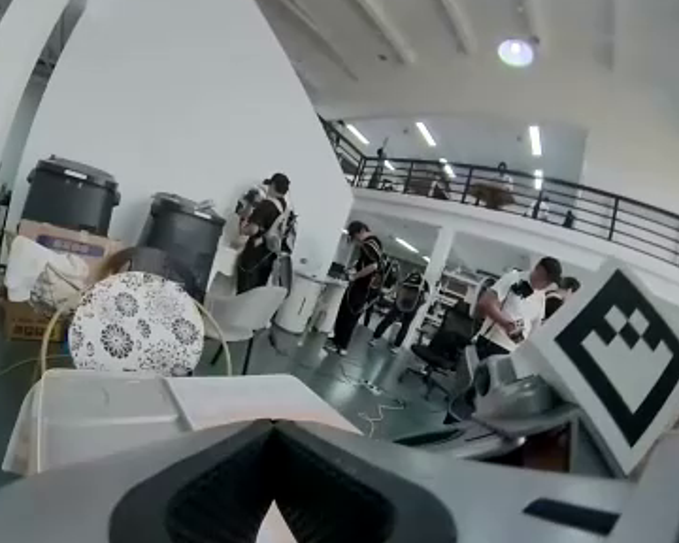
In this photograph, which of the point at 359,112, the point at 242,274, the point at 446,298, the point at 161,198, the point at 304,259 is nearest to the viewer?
the point at 161,198

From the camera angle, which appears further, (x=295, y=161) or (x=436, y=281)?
(x=436, y=281)

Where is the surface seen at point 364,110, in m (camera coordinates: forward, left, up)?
(6.572, -0.746, 3.881)

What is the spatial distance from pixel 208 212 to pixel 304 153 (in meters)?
1.878

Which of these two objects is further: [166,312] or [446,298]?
[446,298]

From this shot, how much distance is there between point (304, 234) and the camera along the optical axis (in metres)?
3.765

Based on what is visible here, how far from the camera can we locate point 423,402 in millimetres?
2846

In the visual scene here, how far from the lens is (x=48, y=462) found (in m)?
0.170

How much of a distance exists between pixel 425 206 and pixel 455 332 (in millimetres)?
2901

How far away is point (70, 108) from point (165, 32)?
104.7 centimetres

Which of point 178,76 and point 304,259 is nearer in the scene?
point 178,76

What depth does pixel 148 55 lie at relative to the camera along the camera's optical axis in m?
1.692

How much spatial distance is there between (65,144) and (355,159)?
605.1cm

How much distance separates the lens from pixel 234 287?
110.14 inches

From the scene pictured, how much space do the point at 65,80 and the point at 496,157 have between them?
8.466 meters

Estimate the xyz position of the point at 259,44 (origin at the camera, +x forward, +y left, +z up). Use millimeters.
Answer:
(2457, 699, 2391)

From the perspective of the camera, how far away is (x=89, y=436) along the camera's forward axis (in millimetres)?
242

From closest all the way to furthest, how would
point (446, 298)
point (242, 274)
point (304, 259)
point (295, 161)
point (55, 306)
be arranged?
point (55, 306) < point (242, 274) < point (295, 161) < point (304, 259) < point (446, 298)

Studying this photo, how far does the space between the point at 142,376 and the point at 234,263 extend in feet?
8.014

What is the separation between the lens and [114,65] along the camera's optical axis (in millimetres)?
1516

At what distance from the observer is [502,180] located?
544.1 centimetres

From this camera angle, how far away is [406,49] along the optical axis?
5.613m

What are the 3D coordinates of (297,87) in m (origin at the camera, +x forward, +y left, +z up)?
(3.000, 0.400, 2.147)
